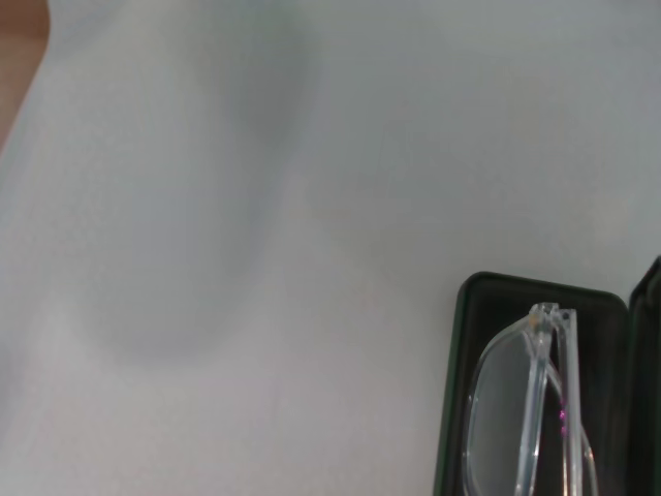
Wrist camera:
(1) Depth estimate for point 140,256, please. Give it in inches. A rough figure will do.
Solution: about 10in
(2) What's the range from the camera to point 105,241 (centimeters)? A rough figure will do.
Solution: about 27cm
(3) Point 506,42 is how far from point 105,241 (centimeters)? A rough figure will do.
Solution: about 20cm
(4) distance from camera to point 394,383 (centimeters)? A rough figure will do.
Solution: about 26cm
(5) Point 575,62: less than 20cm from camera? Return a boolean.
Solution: false
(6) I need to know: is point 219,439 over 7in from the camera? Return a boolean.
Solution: true
